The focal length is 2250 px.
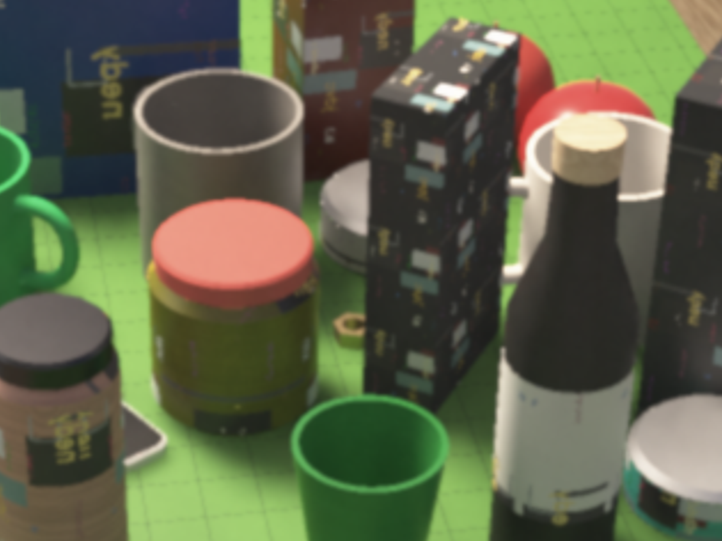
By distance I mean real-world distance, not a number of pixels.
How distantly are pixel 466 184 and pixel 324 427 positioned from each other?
15.5 cm

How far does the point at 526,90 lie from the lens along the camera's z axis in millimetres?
1361

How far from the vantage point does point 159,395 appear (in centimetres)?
116.5

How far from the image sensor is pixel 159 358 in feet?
3.773

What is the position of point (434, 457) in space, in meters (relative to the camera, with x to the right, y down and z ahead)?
(0.034, 0.086, 1.038)

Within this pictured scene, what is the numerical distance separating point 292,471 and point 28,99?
0.307 meters

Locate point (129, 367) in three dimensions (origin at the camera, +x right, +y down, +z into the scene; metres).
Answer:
(-0.124, 0.052, 1.207)

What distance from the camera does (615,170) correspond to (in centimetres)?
96.3

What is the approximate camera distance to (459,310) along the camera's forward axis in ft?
3.832

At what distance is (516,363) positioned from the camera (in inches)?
39.78

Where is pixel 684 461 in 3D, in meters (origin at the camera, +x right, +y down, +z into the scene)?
(0.156, 0.093, 1.094)

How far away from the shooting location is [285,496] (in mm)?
1119

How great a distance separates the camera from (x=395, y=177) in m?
1.104

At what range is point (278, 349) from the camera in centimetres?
112.9
